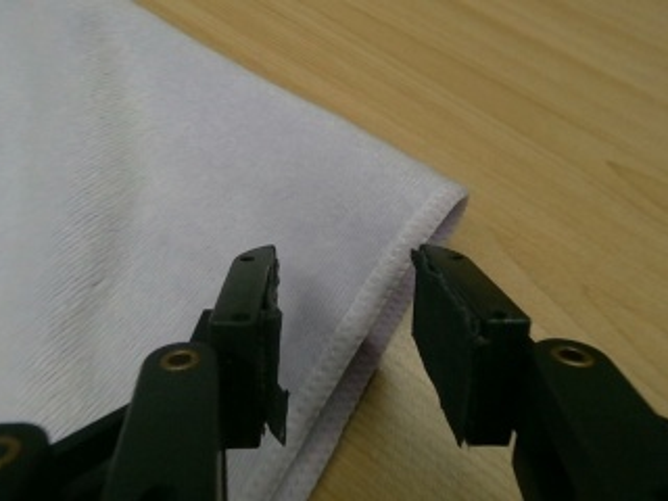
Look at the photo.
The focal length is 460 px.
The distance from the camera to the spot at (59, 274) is 12.6 cm.
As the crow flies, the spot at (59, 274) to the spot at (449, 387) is 11.0 cm.
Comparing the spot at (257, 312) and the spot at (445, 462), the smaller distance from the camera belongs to the spot at (257, 312).
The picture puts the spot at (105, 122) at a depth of 15.0 cm.
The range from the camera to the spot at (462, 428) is 7.6 cm.
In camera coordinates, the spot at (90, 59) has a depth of 16.1 cm.
